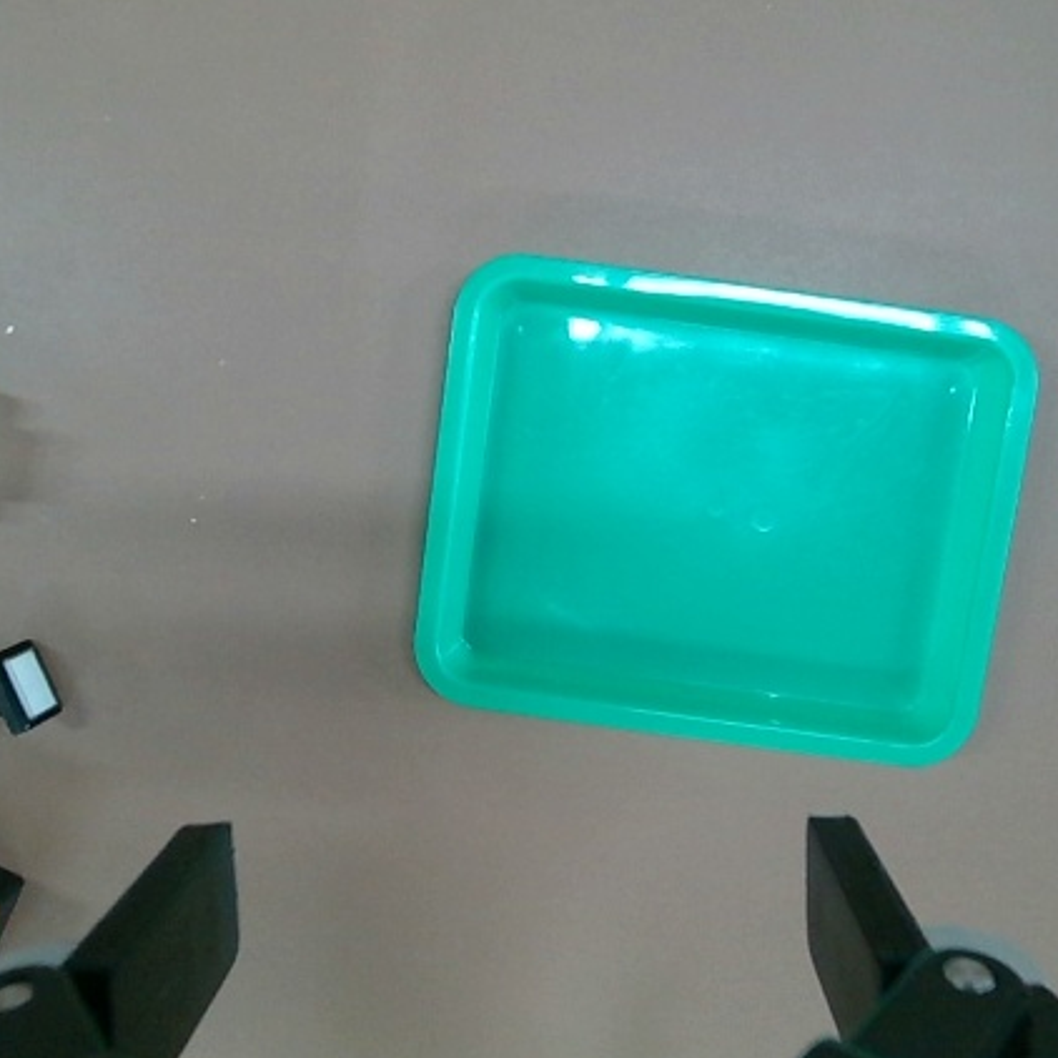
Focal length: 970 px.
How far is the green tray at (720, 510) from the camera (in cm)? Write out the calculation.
Actual size: about 32.7 cm
Edges: (437, 471), (1005, 551)
Size in the image = sqrt((1005 - 437)^2 + (551 - 471)^2) = 574 px
Distance = focal length * actual size / size in the image = 970 * 32.7 / 574 = 55.3 cm
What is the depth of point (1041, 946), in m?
0.60
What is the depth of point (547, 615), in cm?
59.2
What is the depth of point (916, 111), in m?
0.55
